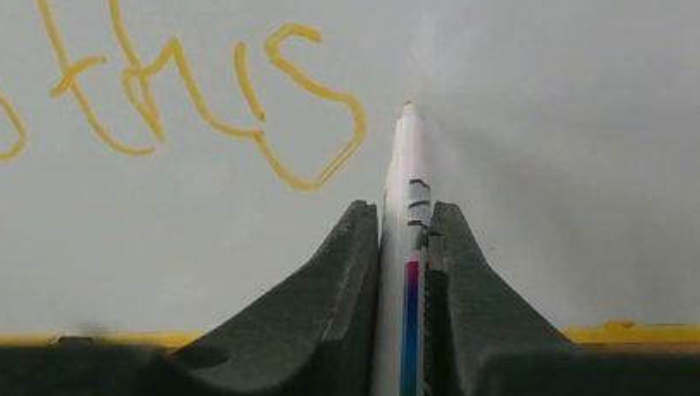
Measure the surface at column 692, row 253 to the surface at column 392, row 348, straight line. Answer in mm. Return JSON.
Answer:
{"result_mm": 127}
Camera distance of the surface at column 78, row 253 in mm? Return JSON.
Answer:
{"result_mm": 269}
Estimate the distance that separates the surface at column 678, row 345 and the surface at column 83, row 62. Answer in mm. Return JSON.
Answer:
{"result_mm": 196}
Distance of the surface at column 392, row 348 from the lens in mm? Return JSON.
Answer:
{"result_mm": 109}
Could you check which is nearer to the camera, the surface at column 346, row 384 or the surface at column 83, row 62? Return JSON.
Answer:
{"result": "surface at column 346, row 384"}
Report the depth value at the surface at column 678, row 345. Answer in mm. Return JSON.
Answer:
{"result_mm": 216}
